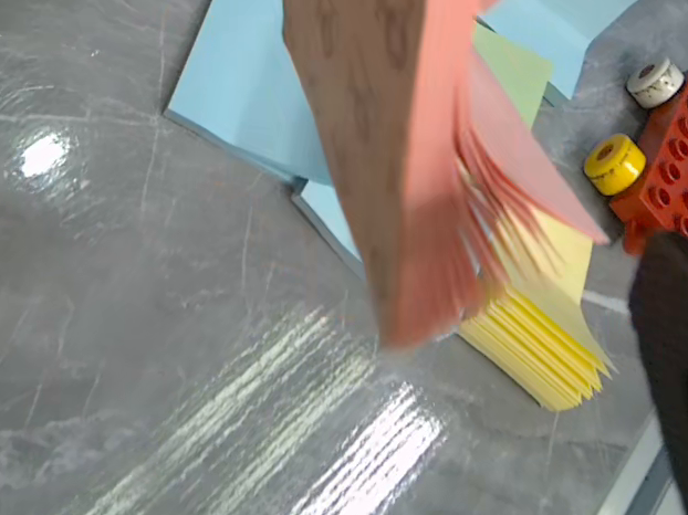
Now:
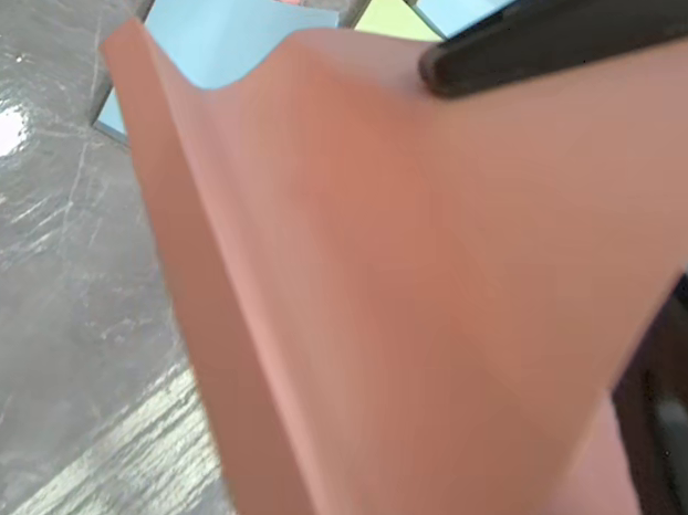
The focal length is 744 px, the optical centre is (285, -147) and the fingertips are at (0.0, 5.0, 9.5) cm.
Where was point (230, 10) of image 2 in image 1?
[281, 5]
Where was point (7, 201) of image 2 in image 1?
[90, 184]
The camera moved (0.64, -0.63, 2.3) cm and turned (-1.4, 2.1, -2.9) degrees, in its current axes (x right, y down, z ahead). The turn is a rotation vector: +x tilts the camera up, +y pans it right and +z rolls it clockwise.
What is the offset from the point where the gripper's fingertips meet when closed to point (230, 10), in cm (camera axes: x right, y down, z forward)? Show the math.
Match in image 1: (281, 5)
Lens distortion: small
Without the rotation = (281, 5) rotated by (1.4, -2.1, 2.9) degrees = (247, -15)
Disparity in y = -15 - 10 = -25 px
Pixels from centre = -15 - (-147) = 132 px
Depth = (focal length * move down - pixels from centre * move ahead) / disparity = (744 * (-0.63) - 132 * 2.3) / (-25) = (-468.72 - 303.6) / (-25) = -772.32 / (-25) = 30.9 cm
Right of the camera ≈ -2.3 cm
Down from the camera ≈ 6.1 cm
Offset = (right, down, depth) - fingertips = (-2.3, 6.1, 30.9) - (0.0, 5.0, 9.5) = (-2.3, 1.1, 21.4) cm
Between the fingers? no
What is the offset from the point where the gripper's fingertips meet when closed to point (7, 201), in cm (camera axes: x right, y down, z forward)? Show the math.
Match in image 1: (90, 184)
Lens distortion: small
Without the rotation = (90, 184) rotated by (1.4, -2.1, 2.9) degrees = (47, 155)
Disparity in y = 155 - 201 = -46 px
Pixels from centre = 155 - (-147) = 302 px
Depth = (focal length * move down - pixels from centre * move ahead) / disparity = (744 * (-0.63) - 302 * 2.3) / (-46) = (-468.72 - 694.6) / (-46) = -1163.32 / (-46) = 25.3 cm
Right of the camera ≈ -9.4 cm
Down from the camera ≈ 11.1 cm
Offset = (right, down, depth) - fingertips = (-9.4, 11.1, 25.3) - (0.0, 5.0, 9.5) = (-9.4, 6.1, 15.8) cm
Between the fingers? no
